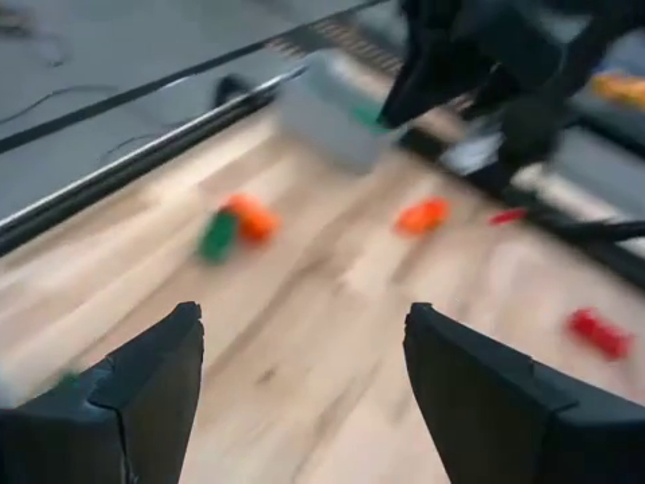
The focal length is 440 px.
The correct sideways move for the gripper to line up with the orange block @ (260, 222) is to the left.
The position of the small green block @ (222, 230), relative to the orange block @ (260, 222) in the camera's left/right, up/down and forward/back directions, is 4 cm to the left, 1 cm down and 1 cm back.
